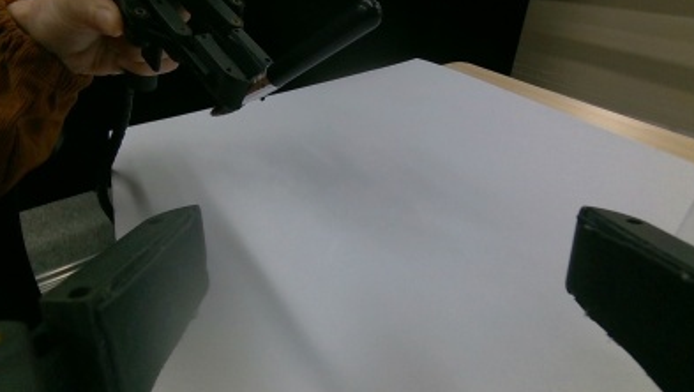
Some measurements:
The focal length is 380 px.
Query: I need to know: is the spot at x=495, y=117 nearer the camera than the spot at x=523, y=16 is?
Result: Yep.
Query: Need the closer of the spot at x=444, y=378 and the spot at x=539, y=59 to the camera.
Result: Looks like the spot at x=444, y=378.
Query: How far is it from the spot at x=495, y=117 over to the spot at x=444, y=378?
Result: 34.6 centimeters
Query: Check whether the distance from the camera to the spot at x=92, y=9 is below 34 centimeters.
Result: Yep.
